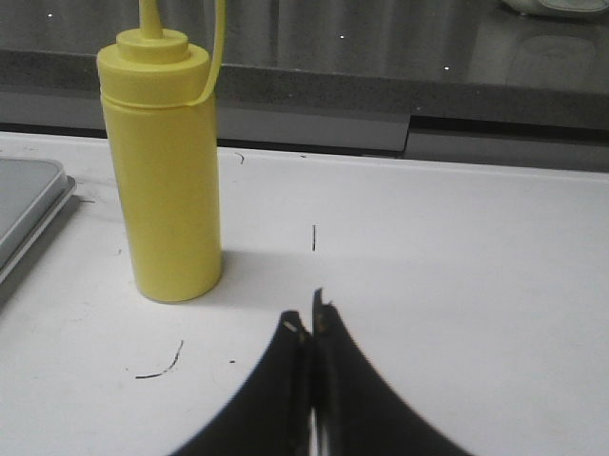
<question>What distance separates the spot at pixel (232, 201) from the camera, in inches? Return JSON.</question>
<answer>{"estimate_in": 17.6}</answer>
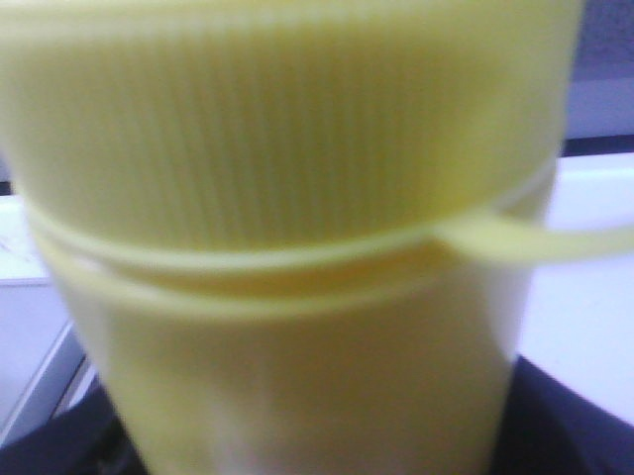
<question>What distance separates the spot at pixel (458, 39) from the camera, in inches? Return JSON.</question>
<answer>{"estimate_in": 3.8}</answer>
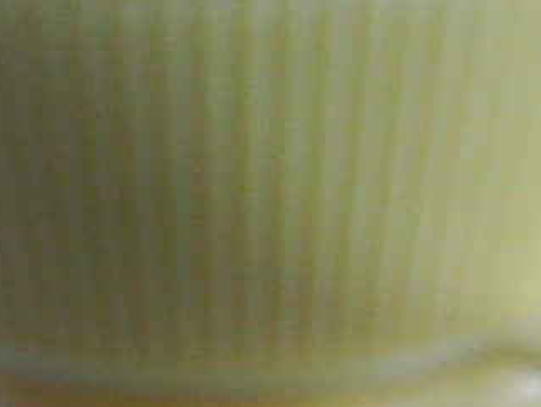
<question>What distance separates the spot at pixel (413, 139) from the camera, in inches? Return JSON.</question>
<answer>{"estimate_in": 2.8}</answer>
